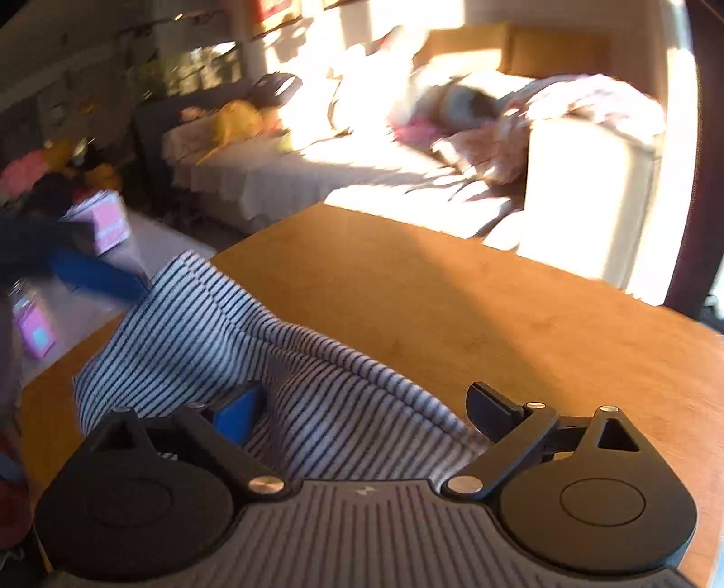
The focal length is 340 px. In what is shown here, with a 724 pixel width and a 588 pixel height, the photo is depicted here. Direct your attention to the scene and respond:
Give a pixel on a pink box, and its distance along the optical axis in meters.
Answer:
[106,222], 0.787 meters

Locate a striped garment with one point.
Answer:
(235,343)

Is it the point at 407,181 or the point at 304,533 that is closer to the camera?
the point at 304,533

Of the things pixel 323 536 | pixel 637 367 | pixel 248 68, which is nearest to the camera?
pixel 323 536

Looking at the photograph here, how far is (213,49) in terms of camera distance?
2196mm

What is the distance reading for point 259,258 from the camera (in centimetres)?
42.4

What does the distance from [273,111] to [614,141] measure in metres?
1.843

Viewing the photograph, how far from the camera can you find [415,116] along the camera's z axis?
1.177 m

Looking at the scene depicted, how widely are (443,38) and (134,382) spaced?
1623 mm

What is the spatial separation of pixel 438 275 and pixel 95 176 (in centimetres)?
268.7

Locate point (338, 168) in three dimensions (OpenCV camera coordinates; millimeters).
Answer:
(-84, -442, 999)

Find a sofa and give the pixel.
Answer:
(407, 172)

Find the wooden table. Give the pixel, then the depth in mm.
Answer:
(452, 308), 318 mm

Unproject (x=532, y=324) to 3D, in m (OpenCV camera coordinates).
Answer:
(0.156, 0.015, 0.290)

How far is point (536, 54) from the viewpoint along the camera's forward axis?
0.918 m

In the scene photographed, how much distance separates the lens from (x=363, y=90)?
4.166ft

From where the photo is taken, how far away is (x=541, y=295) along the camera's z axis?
1.062ft

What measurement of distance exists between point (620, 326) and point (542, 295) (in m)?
0.095

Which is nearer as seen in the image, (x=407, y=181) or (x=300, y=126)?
(x=407, y=181)

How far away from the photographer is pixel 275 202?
1219mm

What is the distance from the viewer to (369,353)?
0.278 meters
